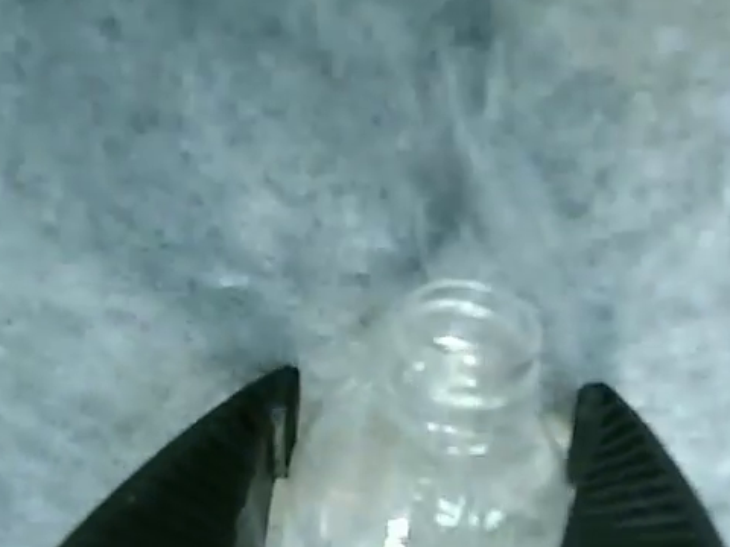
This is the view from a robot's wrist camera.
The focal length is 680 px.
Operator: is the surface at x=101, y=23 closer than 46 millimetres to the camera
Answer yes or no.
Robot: No
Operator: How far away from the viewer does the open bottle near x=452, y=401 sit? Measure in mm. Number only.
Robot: 112
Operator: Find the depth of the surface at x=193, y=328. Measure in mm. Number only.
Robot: 117
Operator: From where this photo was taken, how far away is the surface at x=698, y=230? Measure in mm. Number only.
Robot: 98
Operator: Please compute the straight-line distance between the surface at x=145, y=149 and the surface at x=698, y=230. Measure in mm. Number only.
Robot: 81
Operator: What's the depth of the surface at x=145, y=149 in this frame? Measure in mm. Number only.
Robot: 100
